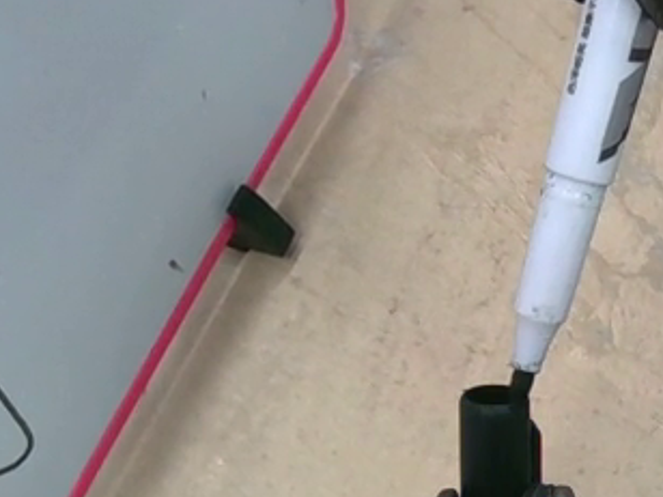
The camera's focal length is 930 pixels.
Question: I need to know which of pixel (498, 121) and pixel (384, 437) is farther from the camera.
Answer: Pixel (498, 121)

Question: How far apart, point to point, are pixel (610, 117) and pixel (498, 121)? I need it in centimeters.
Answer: 29.8 cm

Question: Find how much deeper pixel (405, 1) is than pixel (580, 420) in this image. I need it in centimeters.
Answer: 10.8 cm

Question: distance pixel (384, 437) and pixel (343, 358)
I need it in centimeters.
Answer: 3.7 cm

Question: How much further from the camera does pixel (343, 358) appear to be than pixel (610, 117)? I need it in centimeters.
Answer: 25.0 cm

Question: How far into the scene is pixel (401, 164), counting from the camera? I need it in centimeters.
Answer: 40.6 cm

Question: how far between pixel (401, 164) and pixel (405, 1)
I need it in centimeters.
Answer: 8.9 cm

